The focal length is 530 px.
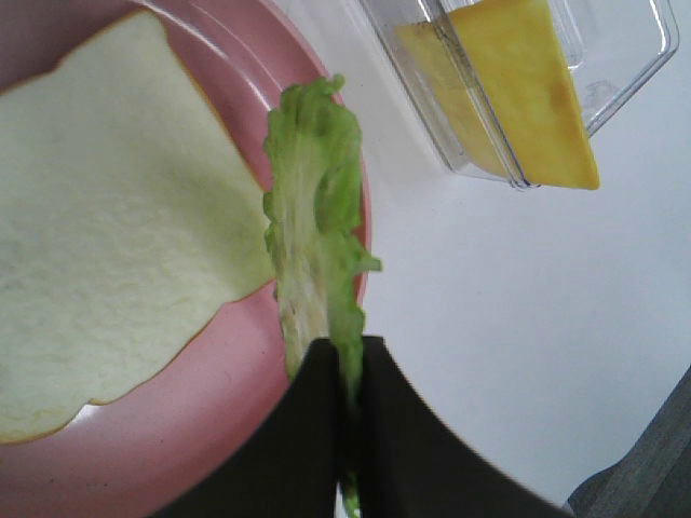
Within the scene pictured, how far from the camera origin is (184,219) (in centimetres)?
18.6

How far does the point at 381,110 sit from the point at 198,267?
0.12m

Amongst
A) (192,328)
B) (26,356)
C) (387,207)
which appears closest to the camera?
(26,356)

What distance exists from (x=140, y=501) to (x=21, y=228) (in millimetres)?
108

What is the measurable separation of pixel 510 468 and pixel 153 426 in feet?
0.70

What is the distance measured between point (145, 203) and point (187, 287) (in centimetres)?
3.3

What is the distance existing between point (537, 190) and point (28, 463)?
0.895ft

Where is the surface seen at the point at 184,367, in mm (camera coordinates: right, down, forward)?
(-62, 52, 210)

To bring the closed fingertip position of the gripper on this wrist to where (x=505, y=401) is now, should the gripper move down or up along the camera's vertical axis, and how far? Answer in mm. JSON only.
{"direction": "down", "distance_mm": 65}

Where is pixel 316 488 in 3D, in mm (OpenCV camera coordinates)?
(-3, 31, 65)

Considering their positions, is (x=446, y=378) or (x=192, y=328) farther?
(x=446, y=378)

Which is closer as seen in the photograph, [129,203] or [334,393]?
[334,393]

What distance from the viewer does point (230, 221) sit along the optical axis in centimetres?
19.4

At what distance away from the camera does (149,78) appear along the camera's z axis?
0.589ft

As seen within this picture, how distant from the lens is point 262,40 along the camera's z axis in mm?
198

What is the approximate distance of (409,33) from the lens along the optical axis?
0.23 metres

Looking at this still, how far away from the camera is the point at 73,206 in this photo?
16.8cm

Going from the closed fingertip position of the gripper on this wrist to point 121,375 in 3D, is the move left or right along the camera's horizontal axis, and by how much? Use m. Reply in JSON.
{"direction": "left", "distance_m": 0.075}

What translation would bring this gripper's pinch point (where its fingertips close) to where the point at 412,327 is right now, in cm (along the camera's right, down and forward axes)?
(3.6, 1.6, 15.2)

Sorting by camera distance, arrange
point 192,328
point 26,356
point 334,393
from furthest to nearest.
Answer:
point 192,328, point 26,356, point 334,393

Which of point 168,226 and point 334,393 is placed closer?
point 334,393

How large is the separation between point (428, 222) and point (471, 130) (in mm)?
57

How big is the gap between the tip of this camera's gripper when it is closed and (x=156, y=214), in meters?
0.10

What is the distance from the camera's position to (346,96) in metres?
0.24

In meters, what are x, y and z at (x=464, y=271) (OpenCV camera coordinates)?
(0.065, 0.019, 0.286)

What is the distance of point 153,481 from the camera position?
201mm

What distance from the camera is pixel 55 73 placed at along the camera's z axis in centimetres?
16.7
